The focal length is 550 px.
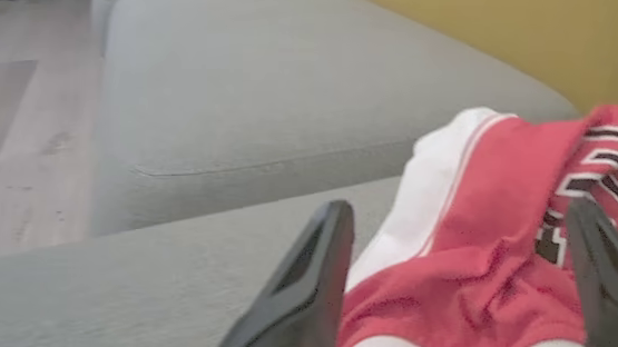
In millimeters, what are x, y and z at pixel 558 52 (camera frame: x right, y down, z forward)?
(357, -179, 737)

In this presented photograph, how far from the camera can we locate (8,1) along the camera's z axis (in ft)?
10.706

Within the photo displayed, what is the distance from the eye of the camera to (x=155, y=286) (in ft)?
0.975

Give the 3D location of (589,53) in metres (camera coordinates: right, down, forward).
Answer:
(0.377, -0.166, 0.680)

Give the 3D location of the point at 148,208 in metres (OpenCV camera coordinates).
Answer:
(-0.137, 0.031, 0.533)

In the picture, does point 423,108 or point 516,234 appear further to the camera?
point 423,108

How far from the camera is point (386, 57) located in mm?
754

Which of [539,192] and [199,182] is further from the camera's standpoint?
[199,182]

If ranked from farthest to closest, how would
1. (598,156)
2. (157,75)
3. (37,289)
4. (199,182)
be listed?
(157,75), (199,182), (37,289), (598,156)

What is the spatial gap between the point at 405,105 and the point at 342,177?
12.4 cm

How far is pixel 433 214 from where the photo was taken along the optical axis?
0.224 m

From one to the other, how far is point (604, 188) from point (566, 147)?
21 millimetres

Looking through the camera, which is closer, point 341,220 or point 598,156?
point 341,220

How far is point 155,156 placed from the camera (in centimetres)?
55.7

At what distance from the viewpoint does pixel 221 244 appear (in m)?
0.332

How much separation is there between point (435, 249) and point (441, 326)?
0.099ft

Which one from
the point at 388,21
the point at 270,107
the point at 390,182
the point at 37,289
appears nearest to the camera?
the point at 37,289

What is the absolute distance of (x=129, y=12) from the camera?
1.167 m

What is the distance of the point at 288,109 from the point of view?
60.0 cm

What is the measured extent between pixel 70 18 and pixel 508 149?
117.09 inches

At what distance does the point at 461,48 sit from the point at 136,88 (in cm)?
47.0

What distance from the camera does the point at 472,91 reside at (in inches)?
25.70

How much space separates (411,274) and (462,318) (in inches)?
0.95
